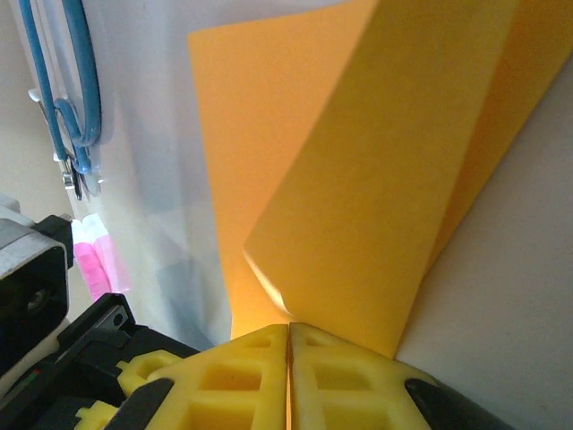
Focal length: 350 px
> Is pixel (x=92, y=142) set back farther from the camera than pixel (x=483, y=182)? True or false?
True.
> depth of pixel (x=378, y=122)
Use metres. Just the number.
0.060
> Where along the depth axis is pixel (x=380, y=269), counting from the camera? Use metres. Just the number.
0.069
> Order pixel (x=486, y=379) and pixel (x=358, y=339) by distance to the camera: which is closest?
pixel (x=486, y=379)
